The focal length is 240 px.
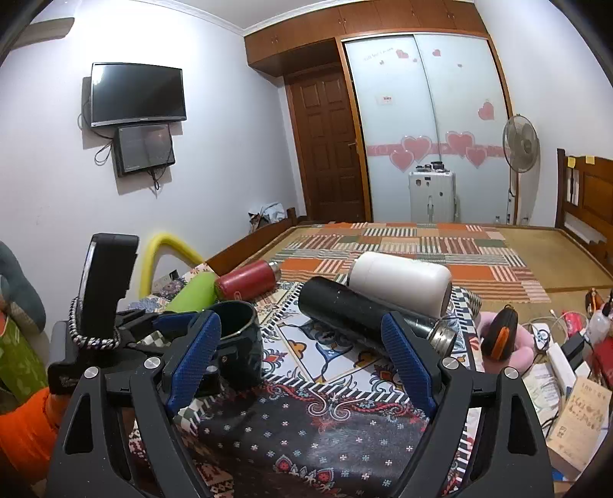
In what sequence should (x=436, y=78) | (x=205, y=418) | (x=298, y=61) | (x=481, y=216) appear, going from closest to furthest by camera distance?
(x=205, y=418), (x=436, y=78), (x=481, y=216), (x=298, y=61)

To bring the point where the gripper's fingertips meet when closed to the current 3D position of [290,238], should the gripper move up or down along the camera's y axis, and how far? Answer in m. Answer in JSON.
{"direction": "up", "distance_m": 0.132}

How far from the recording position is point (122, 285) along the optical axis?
0.110 metres

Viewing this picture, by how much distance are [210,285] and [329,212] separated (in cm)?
268.4

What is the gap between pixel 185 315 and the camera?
0.228 metres

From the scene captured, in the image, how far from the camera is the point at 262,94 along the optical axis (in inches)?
88.35

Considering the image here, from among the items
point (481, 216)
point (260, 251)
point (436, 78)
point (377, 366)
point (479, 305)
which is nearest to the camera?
point (377, 366)

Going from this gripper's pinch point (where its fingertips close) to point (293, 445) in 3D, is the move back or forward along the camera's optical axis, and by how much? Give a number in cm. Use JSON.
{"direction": "forward", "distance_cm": 2.9}

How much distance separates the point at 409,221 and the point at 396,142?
73.6cm

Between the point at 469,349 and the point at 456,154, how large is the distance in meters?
2.064

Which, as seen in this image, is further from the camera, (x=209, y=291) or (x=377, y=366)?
(x=209, y=291)

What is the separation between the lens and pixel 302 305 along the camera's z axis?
0.320 metres

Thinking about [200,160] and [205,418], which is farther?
[200,160]

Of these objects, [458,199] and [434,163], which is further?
[458,199]

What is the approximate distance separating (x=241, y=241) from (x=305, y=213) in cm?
211.3

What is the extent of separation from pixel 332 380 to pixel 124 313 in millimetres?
229

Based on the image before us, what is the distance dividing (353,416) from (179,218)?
157.6cm

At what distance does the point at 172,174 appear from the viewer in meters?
1.357

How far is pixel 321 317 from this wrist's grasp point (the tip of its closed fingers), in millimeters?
173

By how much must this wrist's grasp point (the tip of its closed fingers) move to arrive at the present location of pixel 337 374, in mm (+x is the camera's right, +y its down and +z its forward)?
(41, 97, 107)

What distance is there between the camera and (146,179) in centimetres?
118.0

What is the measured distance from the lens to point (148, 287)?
1196 mm

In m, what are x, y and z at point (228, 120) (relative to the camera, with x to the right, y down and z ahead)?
(-0.630, -1.187, 1.806)

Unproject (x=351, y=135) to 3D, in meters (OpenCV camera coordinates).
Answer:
(0.607, -1.390, 2.474)

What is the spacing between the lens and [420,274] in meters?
0.260

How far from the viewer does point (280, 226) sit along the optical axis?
1467mm

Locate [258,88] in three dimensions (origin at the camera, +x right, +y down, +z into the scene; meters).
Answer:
(-0.458, -1.867, 2.174)
